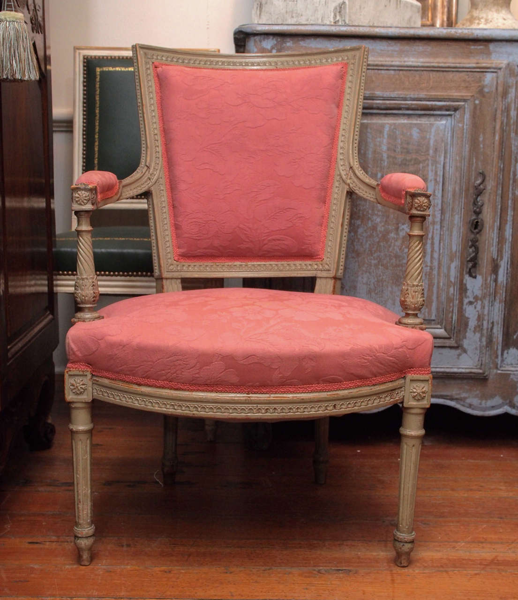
- Let's figure out how wide the chair back frame at pixel (156, 176) is. In m, please. Answer in a sentence.
- The chair back frame at pixel (156, 176) measures 0.41 metres across.
- Not the length, the width: how wide is the pink upholstered backrest at pixel (249, 158), in m? Answer in a sentence.
- The real-world width of the pink upholstered backrest at pixel (249, 158) is close to 0.38 metres.
- Would the painted armchair at pixel (249, 221) make it through a 0.3 metres-wide passage? Answer yes or no.
- No.
- distance from camera to the painted armchair at pixel (249, 221), in m? Answer in a sentence.
- The painted armchair at pixel (249, 221) sits 1.97 metres from the camera.
- How long is it, the pink cord trim at pixel (246, 389), in m? Answer in a sentence.
- The longest visible dimension of the pink cord trim at pixel (246, 389) is 0.55 metres.
- Estimate the real-world distance between the chair back frame at pixel (156, 176) and the pink cord trim at pixel (246, 389). In m, please. Answer in a sentence.
- Measured in 3D, the distance from the chair back frame at pixel (156, 176) to the pink cord trim at pixel (246, 389) is 0.52 metres.
- which of the chair back frame at pixel (156, 176) and the carved molding at pixel (246, 405) does the camera see from farther away
Answer in a sentence.
- Out of the chair back frame at pixel (156, 176) and the carved molding at pixel (246, 405), the one further from the camera is the chair back frame.
- the depth at the pink cord trim at pixel (246, 389), in m? Answer in a sentence.
- Looking through the camera, the pink cord trim at pixel (246, 389) is about 1.62 metres away.
